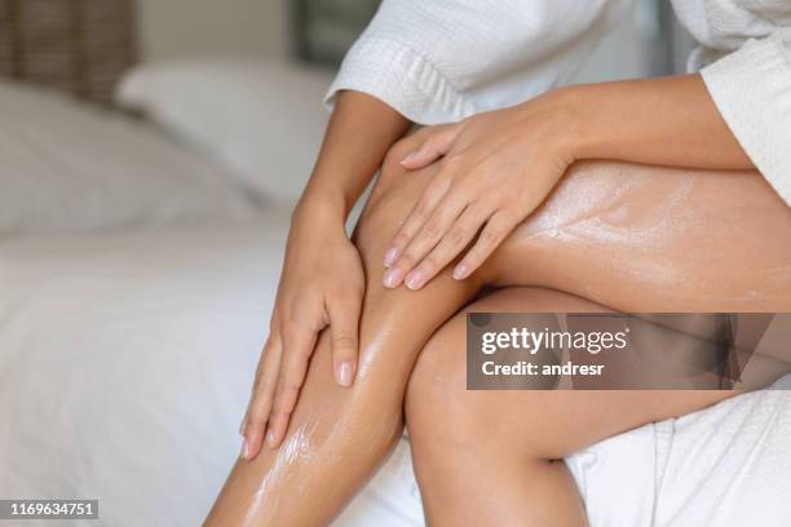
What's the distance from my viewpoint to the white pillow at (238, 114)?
I'd estimate 224.0 centimeters.

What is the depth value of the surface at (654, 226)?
Approximately 100.2 centimeters.

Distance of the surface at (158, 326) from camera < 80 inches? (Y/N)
Y

